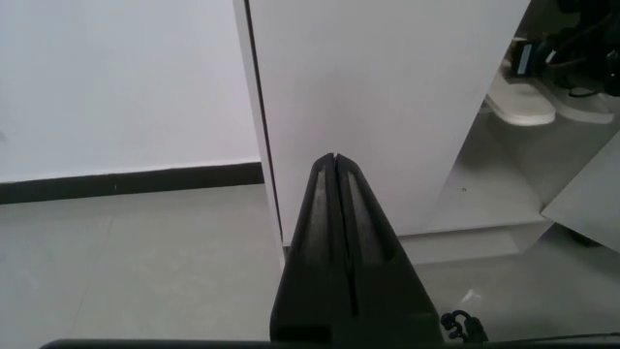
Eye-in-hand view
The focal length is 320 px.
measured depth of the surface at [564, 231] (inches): 24.2
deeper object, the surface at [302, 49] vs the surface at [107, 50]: surface at [107, 50]
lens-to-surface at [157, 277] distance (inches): 21.5
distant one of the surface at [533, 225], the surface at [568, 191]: surface at [533, 225]
